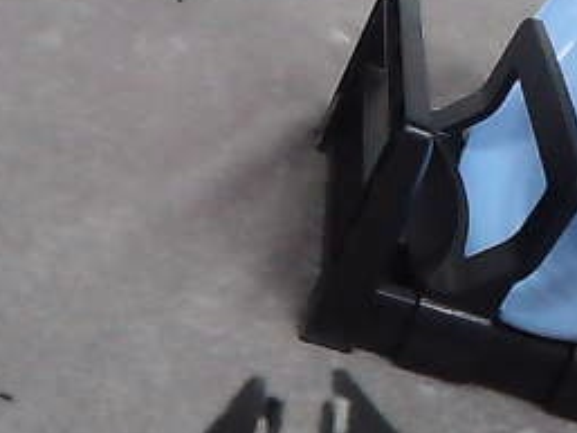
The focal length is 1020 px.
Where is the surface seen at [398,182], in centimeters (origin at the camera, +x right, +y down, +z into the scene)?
(3.0, -0.9, 27.3)

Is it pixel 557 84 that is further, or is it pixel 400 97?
pixel 557 84

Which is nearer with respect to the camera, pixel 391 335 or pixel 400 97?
pixel 400 97

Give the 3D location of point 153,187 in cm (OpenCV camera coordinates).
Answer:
(-4.5, -1.0, 33.8)

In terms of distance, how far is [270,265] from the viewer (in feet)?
1.07

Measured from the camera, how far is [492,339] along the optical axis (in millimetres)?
304

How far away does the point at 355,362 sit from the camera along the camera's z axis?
306 millimetres

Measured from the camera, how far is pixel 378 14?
0.36 metres

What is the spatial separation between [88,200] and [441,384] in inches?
4.85

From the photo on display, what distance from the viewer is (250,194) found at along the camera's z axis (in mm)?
353

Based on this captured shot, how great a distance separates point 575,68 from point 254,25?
0.14 m

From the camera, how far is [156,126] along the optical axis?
36.6 cm

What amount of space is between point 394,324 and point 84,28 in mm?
183

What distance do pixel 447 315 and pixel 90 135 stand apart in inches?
5.38

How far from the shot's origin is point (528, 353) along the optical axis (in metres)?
0.31

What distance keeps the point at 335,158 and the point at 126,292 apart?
10.8 cm

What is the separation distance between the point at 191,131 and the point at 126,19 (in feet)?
0.26

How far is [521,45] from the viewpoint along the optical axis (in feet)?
1.16

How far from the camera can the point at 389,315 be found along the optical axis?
0.30m

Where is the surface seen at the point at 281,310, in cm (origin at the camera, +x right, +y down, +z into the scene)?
(-0.2, 2.9, 31.2)
